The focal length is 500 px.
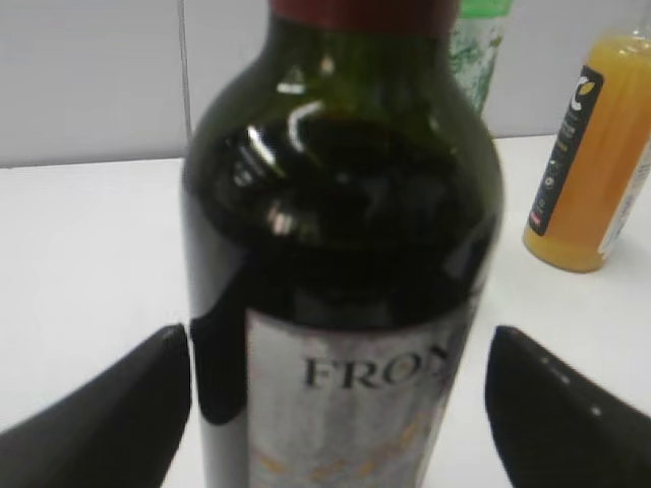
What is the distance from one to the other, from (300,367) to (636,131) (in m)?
0.249

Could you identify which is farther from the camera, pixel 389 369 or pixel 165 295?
pixel 165 295

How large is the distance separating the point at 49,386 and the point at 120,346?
0.030m

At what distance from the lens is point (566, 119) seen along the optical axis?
278mm

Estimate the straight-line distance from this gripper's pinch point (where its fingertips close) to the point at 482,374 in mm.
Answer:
122

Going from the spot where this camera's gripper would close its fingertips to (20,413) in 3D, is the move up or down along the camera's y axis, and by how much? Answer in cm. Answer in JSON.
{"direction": "down", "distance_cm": 3.5}

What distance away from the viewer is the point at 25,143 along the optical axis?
350mm

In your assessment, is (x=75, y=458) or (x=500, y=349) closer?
(x=75, y=458)

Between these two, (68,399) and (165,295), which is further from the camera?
(165,295)

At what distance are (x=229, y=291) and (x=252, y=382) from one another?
16 millimetres

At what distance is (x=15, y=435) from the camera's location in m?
0.074

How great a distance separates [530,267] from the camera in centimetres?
28.8

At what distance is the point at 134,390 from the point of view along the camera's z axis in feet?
0.296

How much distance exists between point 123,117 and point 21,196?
0.094 m

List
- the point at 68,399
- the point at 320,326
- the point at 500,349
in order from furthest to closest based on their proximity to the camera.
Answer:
the point at 500,349 > the point at 68,399 > the point at 320,326

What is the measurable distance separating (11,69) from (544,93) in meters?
0.428

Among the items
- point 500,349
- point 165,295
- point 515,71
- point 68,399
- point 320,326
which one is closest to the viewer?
point 320,326

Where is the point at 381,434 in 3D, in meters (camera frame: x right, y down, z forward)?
(0.008, 0.032, 0.077)

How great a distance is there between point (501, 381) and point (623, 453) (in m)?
0.041

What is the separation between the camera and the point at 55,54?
326 millimetres

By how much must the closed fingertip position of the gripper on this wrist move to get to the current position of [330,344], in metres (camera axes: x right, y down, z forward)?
(-0.002, -0.018, -0.056)

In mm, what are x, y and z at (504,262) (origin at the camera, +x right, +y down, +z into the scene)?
(101, 19, 290)

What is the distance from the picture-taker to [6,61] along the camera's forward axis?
320 millimetres

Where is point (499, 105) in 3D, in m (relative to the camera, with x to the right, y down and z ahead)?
(0.156, -0.114, 0.458)

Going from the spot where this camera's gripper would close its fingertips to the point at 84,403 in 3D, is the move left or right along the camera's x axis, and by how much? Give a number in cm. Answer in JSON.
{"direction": "left", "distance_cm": 4.2}

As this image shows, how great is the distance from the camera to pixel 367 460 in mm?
80

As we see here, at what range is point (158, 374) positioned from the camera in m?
0.100
